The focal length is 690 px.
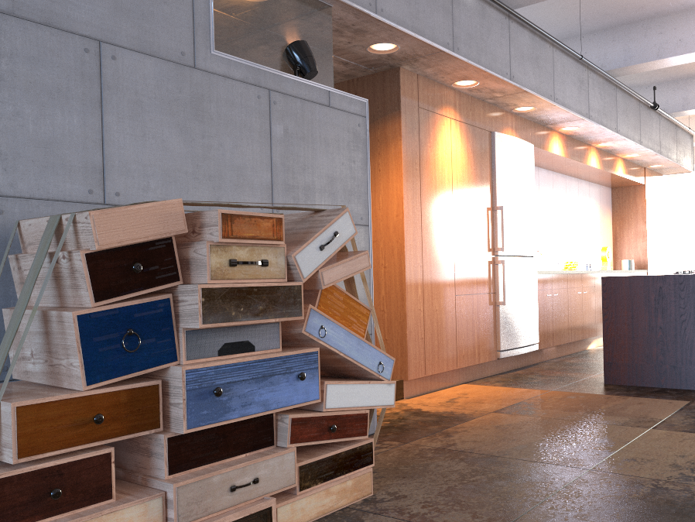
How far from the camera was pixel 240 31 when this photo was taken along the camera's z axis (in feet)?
12.3

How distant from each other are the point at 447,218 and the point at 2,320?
4.20 meters

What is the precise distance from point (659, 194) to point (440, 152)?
7.21m

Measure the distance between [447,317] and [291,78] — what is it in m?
2.92

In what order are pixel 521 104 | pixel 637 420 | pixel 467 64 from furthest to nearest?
1. pixel 521 104
2. pixel 467 64
3. pixel 637 420

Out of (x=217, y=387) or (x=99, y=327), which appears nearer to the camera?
(x=99, y=327)

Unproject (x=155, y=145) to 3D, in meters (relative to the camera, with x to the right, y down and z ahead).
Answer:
(-0.87, -0.52, 3.18)

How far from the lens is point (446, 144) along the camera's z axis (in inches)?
242

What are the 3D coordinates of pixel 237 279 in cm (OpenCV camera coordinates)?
(-40, 7, 252)

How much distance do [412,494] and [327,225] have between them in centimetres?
128

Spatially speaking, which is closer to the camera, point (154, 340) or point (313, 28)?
point (154, 340)

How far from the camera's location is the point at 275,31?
3.97 metres

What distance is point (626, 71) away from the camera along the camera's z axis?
27.6 ft

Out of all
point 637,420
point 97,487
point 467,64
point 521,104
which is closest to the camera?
point 97,487

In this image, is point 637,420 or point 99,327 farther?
point 637,420

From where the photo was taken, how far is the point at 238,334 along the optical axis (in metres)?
2.59

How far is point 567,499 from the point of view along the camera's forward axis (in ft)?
9.59

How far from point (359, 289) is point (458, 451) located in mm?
1164

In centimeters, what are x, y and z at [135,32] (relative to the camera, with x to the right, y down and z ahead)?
(-94, -102, 312)

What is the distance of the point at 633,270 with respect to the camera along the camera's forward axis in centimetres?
1043

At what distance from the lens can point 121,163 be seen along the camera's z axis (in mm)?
3036

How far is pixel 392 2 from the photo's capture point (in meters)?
4.72

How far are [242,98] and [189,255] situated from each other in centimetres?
140
